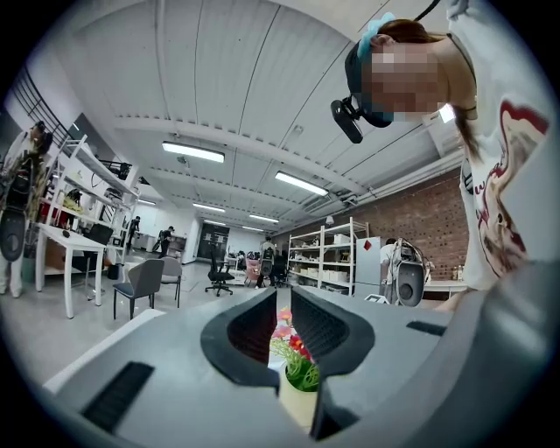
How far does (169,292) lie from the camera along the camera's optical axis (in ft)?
6.461

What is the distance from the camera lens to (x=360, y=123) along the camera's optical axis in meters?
1.518

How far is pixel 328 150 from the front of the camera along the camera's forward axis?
2.183 metres

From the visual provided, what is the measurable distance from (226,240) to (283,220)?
264.9 centimetres

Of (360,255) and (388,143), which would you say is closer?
(388,143)

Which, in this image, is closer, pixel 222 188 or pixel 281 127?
pixel 281 127

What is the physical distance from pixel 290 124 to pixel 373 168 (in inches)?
76.12

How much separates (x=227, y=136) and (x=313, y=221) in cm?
406.4

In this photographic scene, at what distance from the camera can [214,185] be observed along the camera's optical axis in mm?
3660

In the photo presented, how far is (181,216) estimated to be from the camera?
457.5 cm

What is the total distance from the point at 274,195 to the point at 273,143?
2.123m

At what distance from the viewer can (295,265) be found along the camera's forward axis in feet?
15.125

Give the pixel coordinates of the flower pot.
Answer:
(298, 399)

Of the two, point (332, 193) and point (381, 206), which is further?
point (332, 193)

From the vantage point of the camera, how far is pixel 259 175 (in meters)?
3.227

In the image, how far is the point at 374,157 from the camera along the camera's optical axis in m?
2.079

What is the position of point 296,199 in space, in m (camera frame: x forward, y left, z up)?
(4.351, -0.479, 0.747)

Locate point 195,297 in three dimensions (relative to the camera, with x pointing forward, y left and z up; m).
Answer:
(2.128, 1.702, -1.497)
